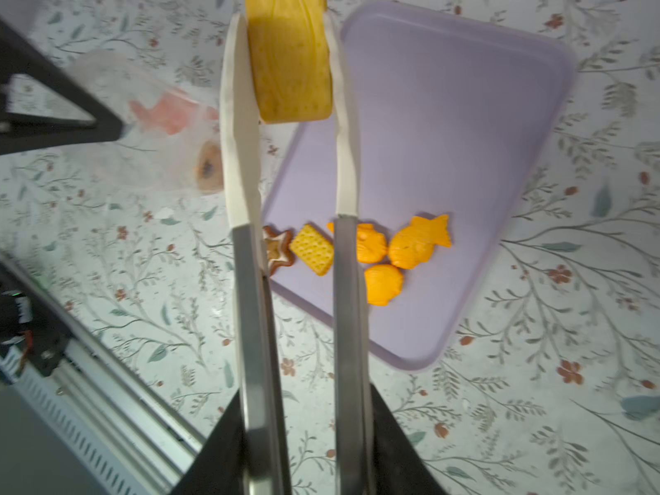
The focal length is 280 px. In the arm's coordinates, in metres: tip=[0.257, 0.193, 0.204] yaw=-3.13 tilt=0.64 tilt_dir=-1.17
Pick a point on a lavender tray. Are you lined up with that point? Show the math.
Lavender tray: pixel (460, 86)
Spot straight below the gripper: (309, 400)
Offset right in the picture ≈ 0.102 m
Offset up in the picture ≈ 0.217 m
Picture right, in the arm's axes = (cos(yaw), sin(yaw)) = (cos(-3.13), sin(-3.13)) = (-1.000, -0.012)
Picture up, in the arm's axes = (-sin(yaw), cos(yaw)) = (0.012, -1.000)
Move = offset right × picture right + offset up × picture up = 0.102 × (-1.000, -0.012) + 0.217 × (0.012, -1.000) = (-0.099, -0.218) m
New position = tip + move = (0.257, 0.193) + (-0.099, -0.218) = (0.158, -0.025) m
Length of the move = √((-0.099)² + (-0.218)²) = 0.239 m
Lined up (within 0.02 m)? 0.239 ≥ 0.02, so no
